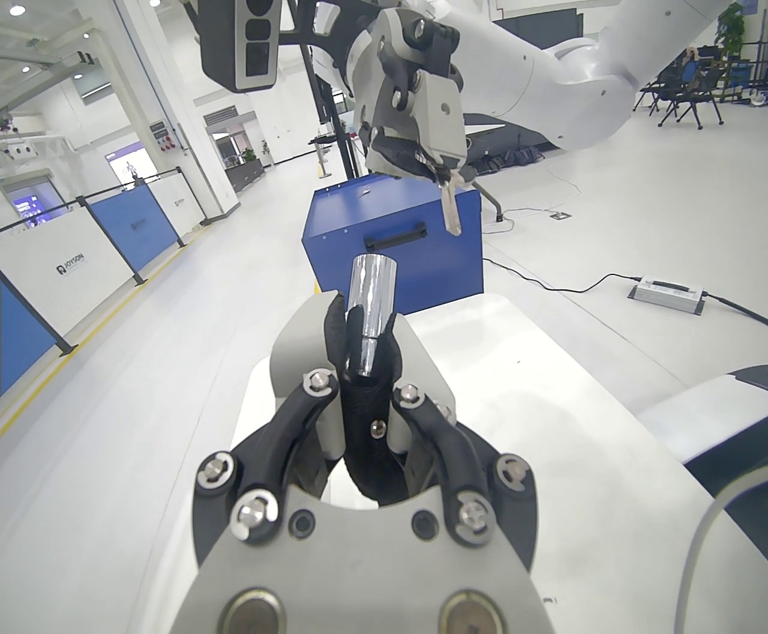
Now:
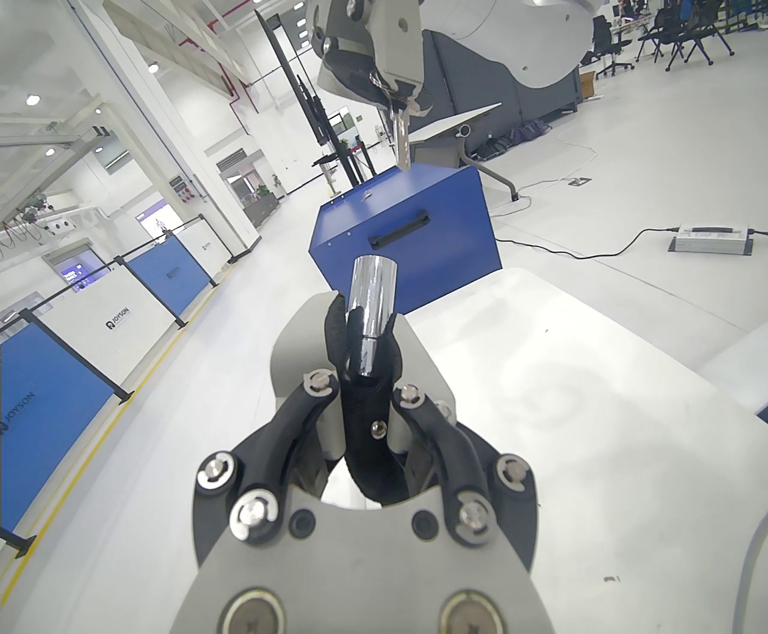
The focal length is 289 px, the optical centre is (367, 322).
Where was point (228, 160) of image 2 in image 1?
[217, 115]
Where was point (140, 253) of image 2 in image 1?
[105, 197]
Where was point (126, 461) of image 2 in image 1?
[62, 419]
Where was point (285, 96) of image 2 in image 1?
[290, 62]
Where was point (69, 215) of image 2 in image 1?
[33, 141]
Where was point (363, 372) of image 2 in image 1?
moved
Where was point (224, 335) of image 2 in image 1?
[186, 301]
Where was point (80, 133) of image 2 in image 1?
[62, 56]
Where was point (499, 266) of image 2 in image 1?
[482, 290]
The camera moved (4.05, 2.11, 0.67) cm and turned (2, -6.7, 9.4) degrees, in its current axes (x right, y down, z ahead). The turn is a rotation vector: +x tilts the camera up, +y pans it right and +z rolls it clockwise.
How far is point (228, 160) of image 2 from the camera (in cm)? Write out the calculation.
In image 1: (217, 115)
Lens distortion: too large to triangulate
Depth ≈ 654.3 cm
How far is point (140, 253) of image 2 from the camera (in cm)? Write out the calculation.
In image 1: (105, 197)
Lens distortion: too large to triangulate
Depth ≈ 389.7 cm
